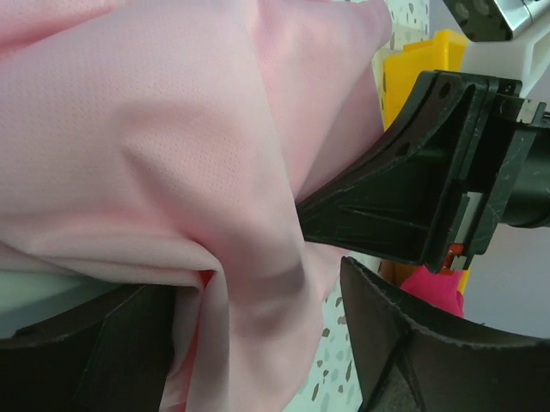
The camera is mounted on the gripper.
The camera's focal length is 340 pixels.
farther from lens, point (29, 231) or point (265, 172) ... Point (265, 172).
nearer the camera, point (497, 304) or point (292, 252) ... Point (292, 252).
depth reading for point (223, 249) ... 125 millimeters.
lens-to-point (197, 281) distance ... 119 millimeters.
straight-line distance point (223, 249) to point (265, 172) ... 33 millimeters.
point (454, 334) distance to camera ... 67 millimeters.
spatial distance point (454, 334) to point (292, 252) ... 81 millimeters.
